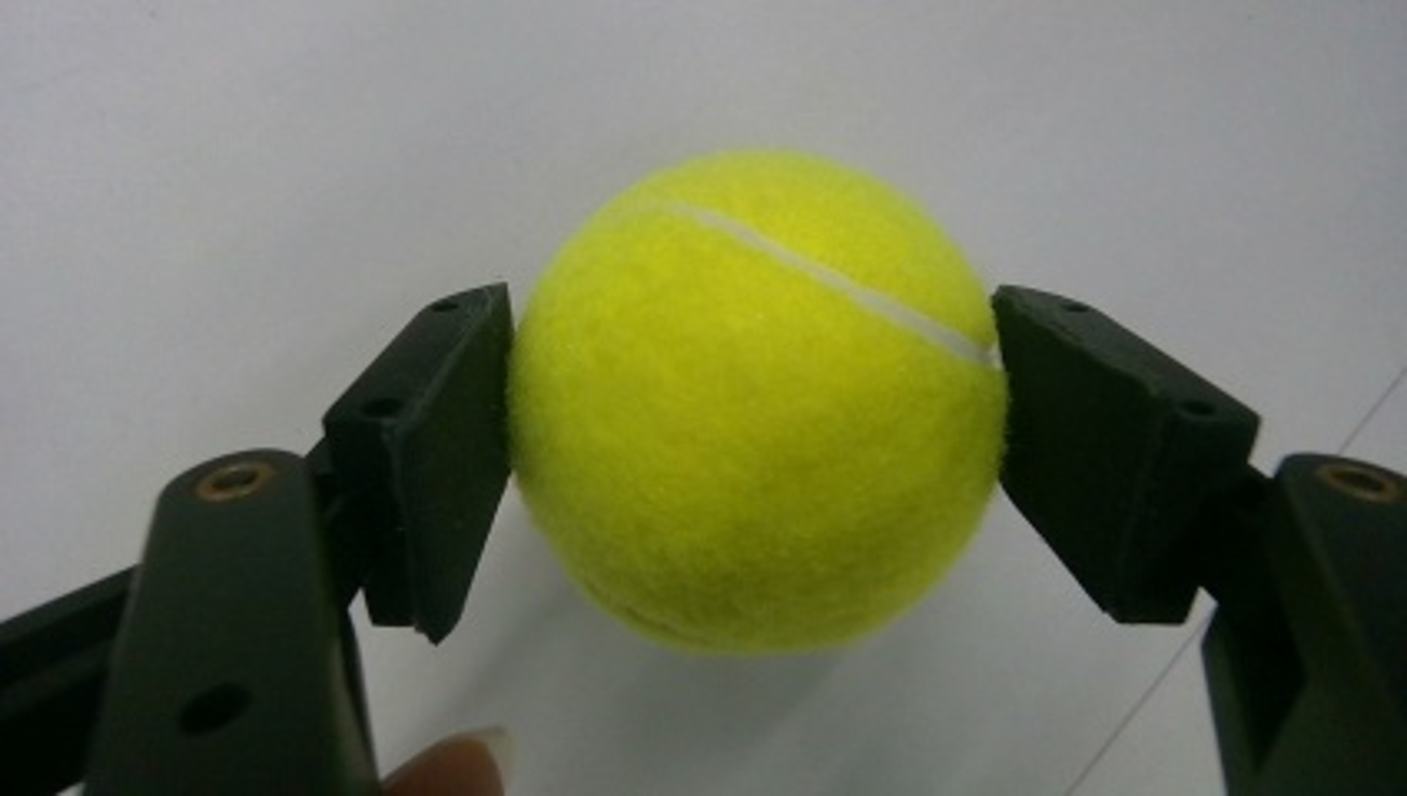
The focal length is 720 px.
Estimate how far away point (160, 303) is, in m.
0.15
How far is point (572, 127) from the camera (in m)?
0.16
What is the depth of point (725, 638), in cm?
8.0
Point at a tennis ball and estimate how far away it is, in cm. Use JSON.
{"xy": [758, 386], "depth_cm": 6.6}
